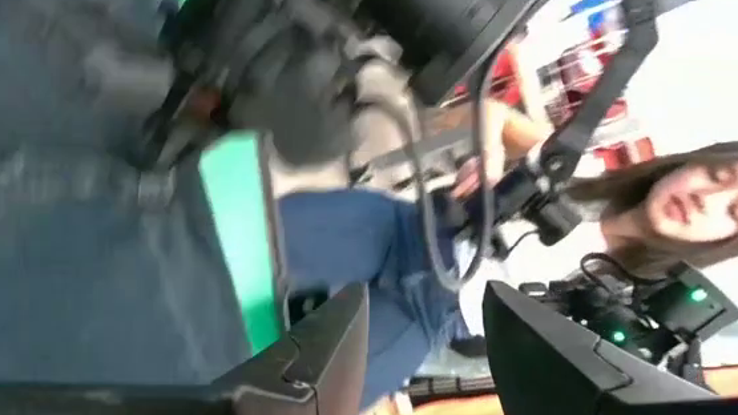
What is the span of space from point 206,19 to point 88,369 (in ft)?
0.588

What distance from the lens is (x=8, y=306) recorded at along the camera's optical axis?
19.4 cm

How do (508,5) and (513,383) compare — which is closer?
(513,383)

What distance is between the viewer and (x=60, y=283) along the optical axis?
0.700 ft

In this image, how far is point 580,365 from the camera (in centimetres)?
6.2

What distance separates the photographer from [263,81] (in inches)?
6.66

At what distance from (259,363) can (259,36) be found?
0.443ft

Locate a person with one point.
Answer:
[688, 206]

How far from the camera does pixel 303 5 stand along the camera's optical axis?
0.159 m

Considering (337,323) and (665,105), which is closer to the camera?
(337,323)

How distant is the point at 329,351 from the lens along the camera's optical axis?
0.067 metres

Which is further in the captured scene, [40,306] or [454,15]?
[40,306]

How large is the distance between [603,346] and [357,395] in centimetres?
4.7

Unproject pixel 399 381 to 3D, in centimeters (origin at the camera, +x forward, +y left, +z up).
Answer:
(76.4, -5.5, -31.4)

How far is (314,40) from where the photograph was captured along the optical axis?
0.535 ft

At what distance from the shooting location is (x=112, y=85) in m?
0.164

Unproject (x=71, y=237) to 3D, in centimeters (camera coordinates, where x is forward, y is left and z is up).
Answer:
(22.1, 15.4, -1.6)

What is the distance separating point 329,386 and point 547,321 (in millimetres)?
42
